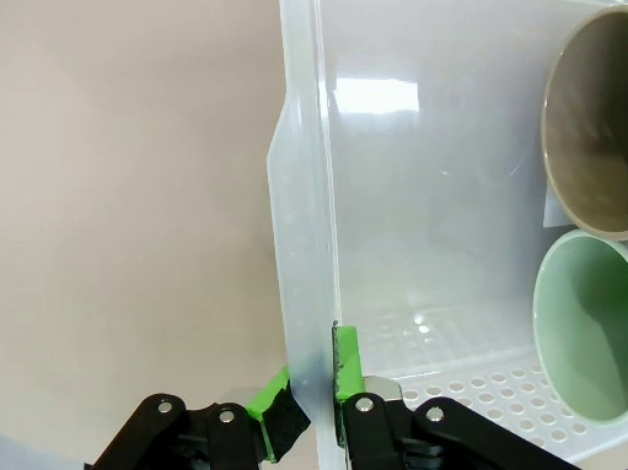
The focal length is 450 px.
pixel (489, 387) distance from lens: 22.5 cm
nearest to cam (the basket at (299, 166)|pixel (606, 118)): The basket at (299, 166)
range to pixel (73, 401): 30.8 cm
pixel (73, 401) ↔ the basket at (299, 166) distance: 31.4 cm
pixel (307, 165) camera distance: 11.4 cm
